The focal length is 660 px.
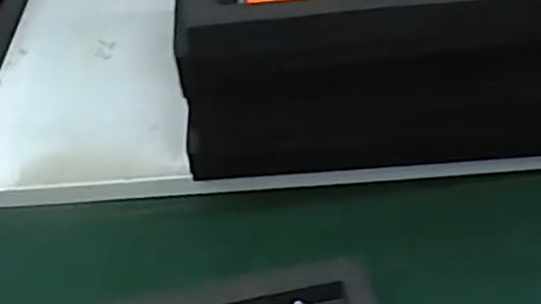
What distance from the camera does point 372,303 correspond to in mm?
409

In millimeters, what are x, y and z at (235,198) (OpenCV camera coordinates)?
(-24, 35, 506)

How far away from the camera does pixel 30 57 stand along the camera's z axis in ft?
2.067

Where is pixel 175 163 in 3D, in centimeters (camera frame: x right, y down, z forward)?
(-7.0, 0.9, 51.8)

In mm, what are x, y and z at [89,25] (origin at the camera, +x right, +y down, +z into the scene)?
(-170, -121, 664)

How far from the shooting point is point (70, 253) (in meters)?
0.489

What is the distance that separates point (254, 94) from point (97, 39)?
10.17 inches

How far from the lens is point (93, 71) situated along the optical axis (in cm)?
61.1

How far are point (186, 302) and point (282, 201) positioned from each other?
11.9cm

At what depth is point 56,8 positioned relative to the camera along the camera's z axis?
69.1cm

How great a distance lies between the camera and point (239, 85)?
0.438m

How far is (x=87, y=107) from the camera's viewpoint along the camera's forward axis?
1.878 ft

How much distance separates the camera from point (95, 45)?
0.640 m

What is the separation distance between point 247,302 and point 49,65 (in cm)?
31.8

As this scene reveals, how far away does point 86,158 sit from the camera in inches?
20.88
